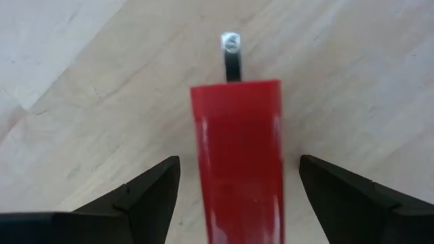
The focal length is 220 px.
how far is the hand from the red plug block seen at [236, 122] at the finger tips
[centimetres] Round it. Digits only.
2
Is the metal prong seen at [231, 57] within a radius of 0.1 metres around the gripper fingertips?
Yes.
